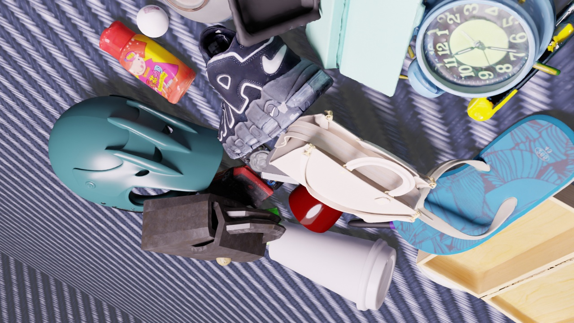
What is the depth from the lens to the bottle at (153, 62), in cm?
59.4
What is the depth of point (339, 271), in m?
0.71
